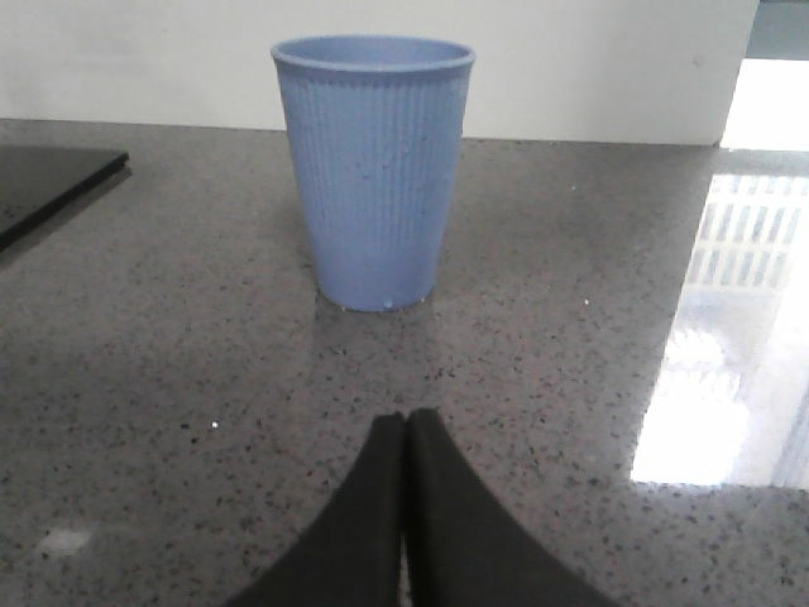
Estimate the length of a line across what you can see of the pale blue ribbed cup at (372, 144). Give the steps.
Real size ≈ 12.7 cm
Edge pixels: (372, 36), (372, 311)
Size in the image = 311 - 36 = 275 px
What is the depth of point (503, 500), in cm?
18.9
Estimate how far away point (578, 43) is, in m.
0.505
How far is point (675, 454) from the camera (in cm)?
20.9
